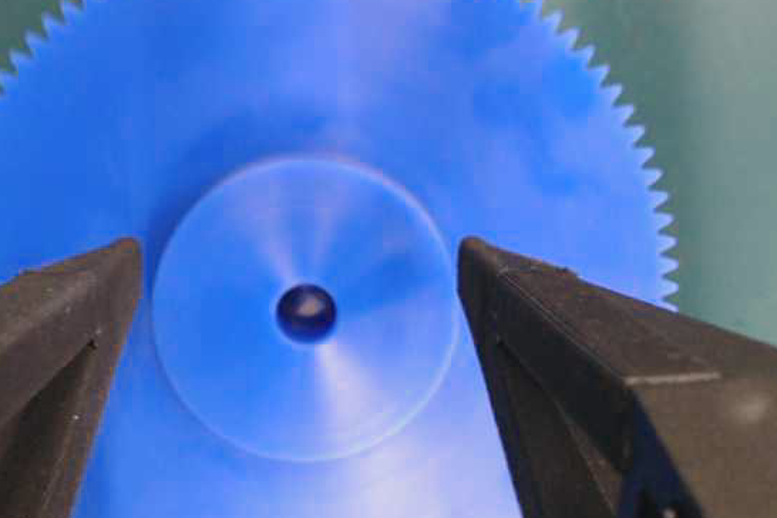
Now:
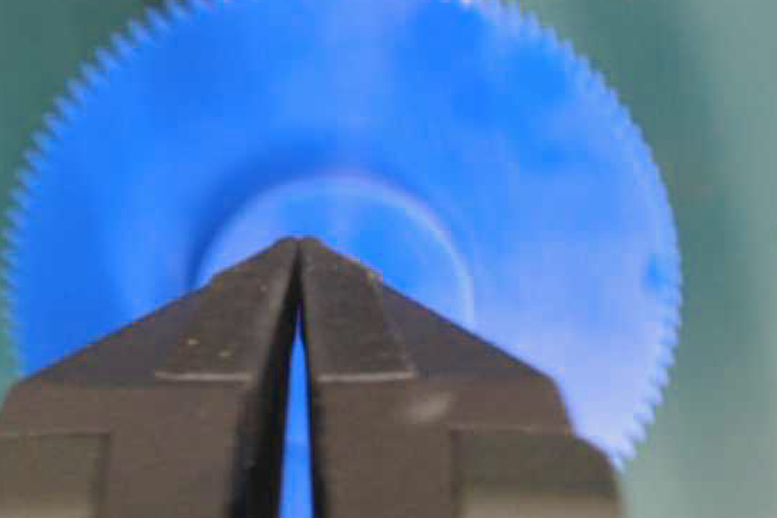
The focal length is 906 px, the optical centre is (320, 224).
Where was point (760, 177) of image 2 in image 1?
[773, 259]
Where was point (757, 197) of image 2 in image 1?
[767, 278]
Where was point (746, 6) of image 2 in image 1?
out of view
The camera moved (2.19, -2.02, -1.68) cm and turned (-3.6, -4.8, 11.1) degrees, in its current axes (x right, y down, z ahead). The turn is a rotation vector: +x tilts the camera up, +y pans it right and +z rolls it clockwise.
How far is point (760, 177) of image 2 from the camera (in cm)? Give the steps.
Match in image 1: (773, 259)
Lens distortion: small
Corrected for the turn = (773, 259) rotated by (3.6, 4.8, -11.1) degrees = (866, 103)
Disparity in x = 866 - 760 = 106 px
Pixels from centre = 866 - 320 = 546 px
Depth = (focal length * move right - pixels from centre * move ahead) / disparity = (906 * 2.19 - 546 * (-1.68)) / 106 = (1984.14 - (-917.28)) / 106 = 2901.42 / 106 = 27.4 cm
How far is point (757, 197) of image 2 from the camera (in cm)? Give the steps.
Match in image 1: (767, 278)
Lens distortion: small
Corrected for the turn = (767, 278) rotated by (3.6, 4.8, -11.1) degrees = (862, 124)
Disparity in x = 862 - 757 = 105 px
Pixels from centre = 862 - 320 = 542 px
Depth = (focal length * move right - pixels from centre * move ahead) / disparity = (906 * 2.19 - 542 * (-1.68)) / 105 = (1984.14 - (-910.56)) / 105 = 2894.7 / 105 = 27.6 cm
